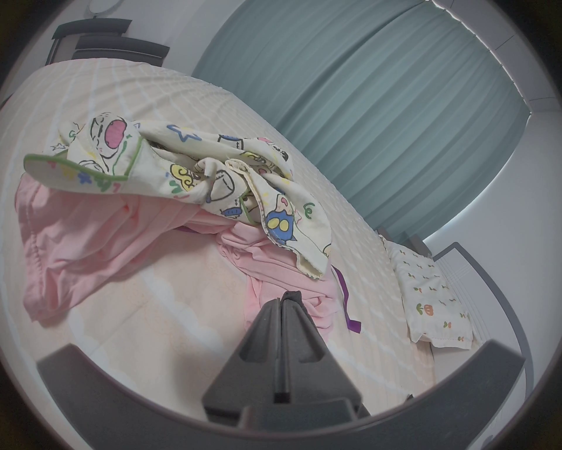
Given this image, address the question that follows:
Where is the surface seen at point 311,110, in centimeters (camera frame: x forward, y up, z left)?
(107.6, 95.9, -26.2)

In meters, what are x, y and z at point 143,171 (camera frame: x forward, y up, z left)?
(0.065, 0.030, 0.077)

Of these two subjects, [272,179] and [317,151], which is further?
[317,151]

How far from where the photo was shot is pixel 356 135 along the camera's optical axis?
1020mm

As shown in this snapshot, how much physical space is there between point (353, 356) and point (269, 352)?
9.19 inches

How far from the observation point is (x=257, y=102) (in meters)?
1.201

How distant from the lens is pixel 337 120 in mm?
1033

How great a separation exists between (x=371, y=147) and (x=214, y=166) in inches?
51.75

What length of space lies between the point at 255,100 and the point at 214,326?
5.571ft

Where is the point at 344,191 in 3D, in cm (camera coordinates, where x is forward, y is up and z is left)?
(123.3, 29.1, -55.4)

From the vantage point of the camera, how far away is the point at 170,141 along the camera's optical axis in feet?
0.302

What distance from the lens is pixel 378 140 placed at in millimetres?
963

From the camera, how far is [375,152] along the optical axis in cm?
100.8

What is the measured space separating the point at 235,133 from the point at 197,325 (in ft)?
1.605

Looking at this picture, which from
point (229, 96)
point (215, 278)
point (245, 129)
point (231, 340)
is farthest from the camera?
point (229, 96)

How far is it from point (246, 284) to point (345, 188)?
127.4cm

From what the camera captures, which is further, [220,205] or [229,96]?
[229,96]

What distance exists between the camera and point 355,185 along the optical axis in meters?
1.175

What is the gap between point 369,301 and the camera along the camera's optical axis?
307 millimetres

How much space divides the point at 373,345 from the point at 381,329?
0.073m

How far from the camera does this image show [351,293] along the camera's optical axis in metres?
0.283

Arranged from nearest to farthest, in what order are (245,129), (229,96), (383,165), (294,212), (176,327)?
1. (176,327)
2. (294,212)
3. (245,129)
4. (229,96)
5. (383,165)

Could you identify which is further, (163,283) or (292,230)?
(292,230)
